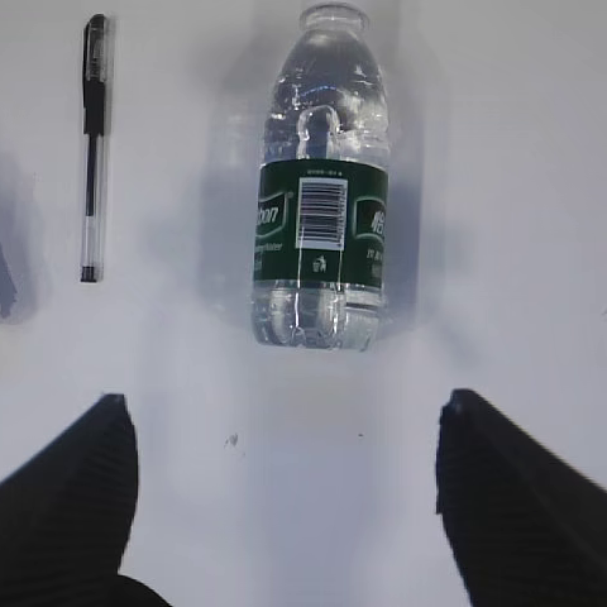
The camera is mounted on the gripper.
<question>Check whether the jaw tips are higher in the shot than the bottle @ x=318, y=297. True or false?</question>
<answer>False.</answer>
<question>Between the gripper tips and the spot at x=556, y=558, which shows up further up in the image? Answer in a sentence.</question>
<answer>The gripper tips are further up in the image.</answer>
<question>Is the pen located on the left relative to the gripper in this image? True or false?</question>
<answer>True</answer>
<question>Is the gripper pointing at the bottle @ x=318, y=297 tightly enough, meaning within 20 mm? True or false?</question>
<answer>False</answer>
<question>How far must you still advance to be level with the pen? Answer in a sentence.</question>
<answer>I'd say 280 mm.</answer>
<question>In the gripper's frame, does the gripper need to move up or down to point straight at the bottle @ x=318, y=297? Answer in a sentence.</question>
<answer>The gripper should go down.</answer>
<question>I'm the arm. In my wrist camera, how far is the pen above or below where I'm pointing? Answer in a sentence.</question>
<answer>That's 57 mm up, gripper frame.</answer>
